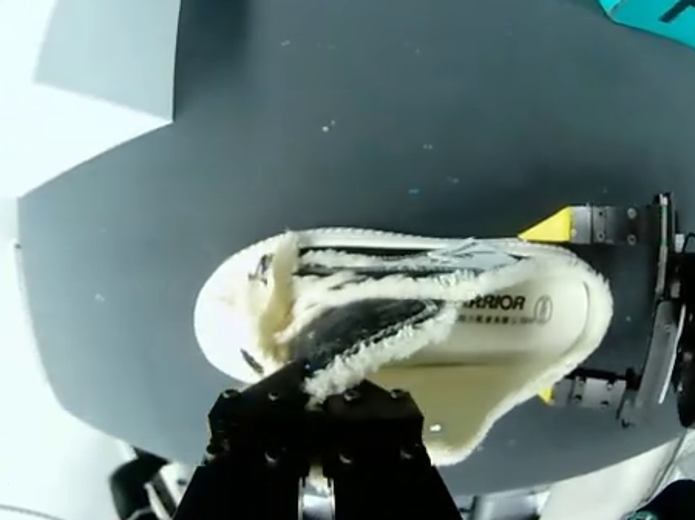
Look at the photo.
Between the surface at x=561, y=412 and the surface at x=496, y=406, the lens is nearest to the surface at x=496, y=406.
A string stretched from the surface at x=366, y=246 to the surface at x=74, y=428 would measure 1663 mm.
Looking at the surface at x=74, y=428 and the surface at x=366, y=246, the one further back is the surface at x=74, y=428.
